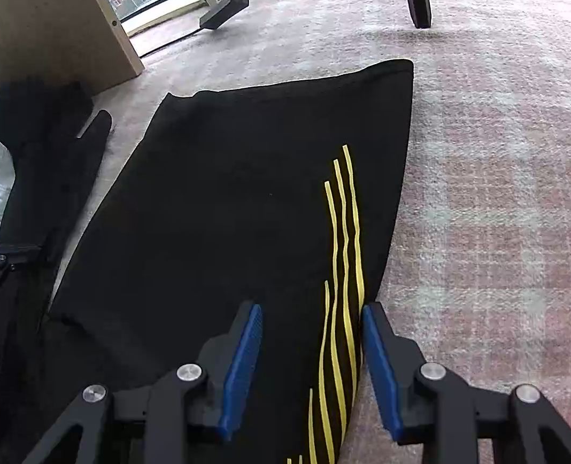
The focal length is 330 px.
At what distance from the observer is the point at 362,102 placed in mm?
193

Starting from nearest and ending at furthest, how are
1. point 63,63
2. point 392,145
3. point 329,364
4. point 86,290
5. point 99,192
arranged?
point 329,364 → point 392,145 → point 86,290 → point 99,192 → point 63,63

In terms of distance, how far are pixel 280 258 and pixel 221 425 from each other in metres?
0.110

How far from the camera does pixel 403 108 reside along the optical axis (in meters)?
0.180

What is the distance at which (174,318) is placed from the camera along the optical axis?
182 mm

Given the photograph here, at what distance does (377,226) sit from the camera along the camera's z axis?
0.525 feet

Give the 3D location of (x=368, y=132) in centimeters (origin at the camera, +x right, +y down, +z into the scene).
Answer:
(4.8, -5.9, 18.3)

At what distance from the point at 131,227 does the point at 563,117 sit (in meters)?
0.307

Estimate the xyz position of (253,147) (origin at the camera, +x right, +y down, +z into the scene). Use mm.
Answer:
(-21, -55, 209)

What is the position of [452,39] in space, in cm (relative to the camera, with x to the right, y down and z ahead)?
(12.9, -15.1, 20.1)

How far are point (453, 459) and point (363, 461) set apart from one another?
95 millimetres

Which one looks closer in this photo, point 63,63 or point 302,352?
point 302,352

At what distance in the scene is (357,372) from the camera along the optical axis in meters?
0.136

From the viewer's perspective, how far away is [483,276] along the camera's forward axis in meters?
0.135

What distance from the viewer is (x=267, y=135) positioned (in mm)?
210

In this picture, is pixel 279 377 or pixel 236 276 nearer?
pixel 279 377

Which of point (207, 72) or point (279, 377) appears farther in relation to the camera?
point (207, 72)

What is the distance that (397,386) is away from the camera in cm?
7.4

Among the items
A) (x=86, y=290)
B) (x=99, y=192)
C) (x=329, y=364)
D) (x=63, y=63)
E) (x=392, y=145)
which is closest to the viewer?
(x=329, y=364)

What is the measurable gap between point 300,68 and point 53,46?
0.355 m

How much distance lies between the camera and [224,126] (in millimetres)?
228

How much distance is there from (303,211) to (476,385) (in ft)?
0.412

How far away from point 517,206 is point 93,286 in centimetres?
28.2
